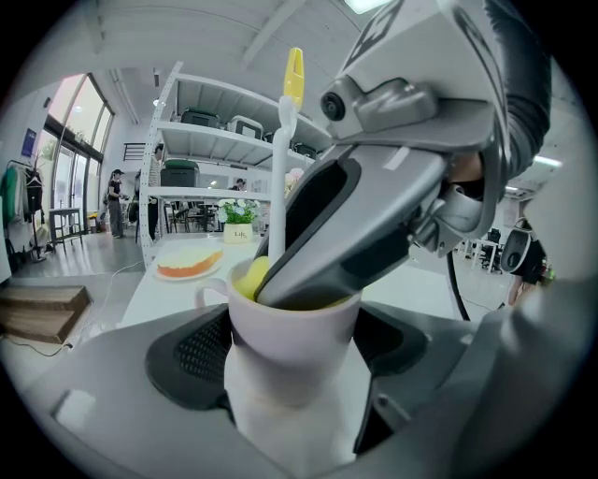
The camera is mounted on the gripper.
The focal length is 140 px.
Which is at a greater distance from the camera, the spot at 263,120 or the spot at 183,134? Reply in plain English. The spot at 263,120 is further away.
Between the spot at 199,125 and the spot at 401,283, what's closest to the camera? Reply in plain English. The spot at 401,283, I think.
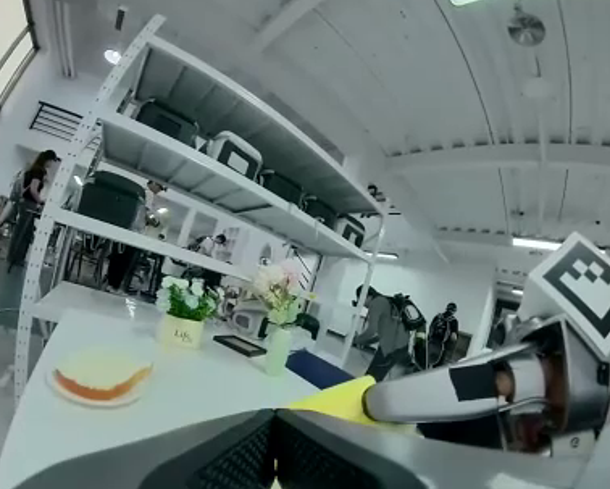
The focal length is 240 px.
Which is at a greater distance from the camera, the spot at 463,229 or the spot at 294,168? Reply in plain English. The spot at 463,229 is further away.
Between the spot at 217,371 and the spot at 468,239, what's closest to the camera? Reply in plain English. The spot at 217,371, I think.
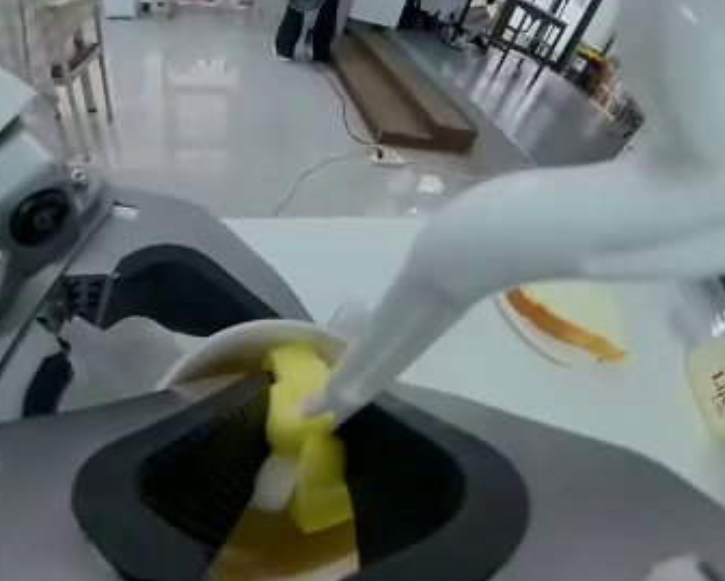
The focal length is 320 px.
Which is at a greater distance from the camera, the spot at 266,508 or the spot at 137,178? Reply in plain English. The spot at 137,178 is further away.
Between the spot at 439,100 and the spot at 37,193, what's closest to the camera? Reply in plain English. The spot at 37,193, I think.
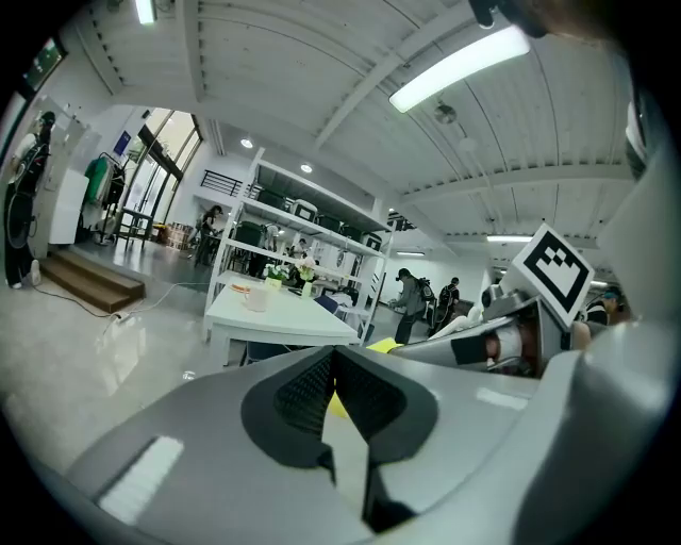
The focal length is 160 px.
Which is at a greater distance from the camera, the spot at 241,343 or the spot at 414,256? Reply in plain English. The spot at 414,256 is further away.
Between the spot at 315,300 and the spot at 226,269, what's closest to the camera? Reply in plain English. The spot at 315,300, I think.
